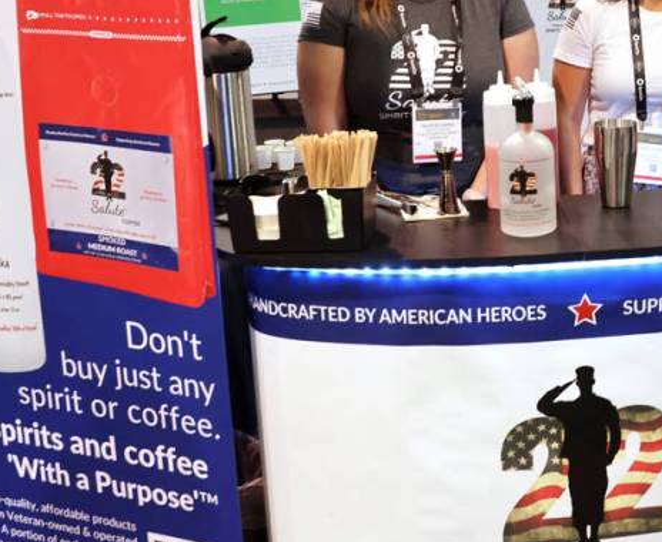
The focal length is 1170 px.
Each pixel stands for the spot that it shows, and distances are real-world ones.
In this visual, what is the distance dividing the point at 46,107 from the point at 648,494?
1.22m

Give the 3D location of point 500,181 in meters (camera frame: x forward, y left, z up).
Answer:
(2.02, -0.29, 0.15)

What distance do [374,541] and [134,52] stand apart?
3.02 ft

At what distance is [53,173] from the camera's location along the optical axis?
2.05 meters

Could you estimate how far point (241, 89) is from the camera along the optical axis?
7.24ft

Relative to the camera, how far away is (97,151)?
1.99 metres

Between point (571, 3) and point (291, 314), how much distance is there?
106 inches

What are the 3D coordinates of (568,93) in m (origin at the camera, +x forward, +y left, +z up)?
(2.71, -0.56, 0.42)

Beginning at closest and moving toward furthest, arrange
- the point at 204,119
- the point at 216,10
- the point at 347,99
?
the point at 204,119 → the point at 347,99 → the point at 216,10

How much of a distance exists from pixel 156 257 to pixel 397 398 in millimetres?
465

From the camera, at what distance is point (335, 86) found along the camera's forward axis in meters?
2.67

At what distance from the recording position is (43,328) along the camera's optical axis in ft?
7.13

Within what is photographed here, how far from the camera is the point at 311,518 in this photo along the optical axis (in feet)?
6.85

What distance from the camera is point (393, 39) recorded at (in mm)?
2619

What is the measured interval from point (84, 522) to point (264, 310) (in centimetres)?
57

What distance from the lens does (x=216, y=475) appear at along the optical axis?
2098 millimetres

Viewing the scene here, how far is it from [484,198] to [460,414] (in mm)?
496

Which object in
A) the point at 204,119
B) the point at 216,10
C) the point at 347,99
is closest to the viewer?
the point at 204,119

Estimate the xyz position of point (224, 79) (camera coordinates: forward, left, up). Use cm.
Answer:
(216, 20, 35)

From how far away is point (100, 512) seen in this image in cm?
223

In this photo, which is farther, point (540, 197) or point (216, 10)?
point (216, 10)

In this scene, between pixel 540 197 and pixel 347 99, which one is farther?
pixel 347 99

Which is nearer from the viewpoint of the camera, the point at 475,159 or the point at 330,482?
the point at 330,482
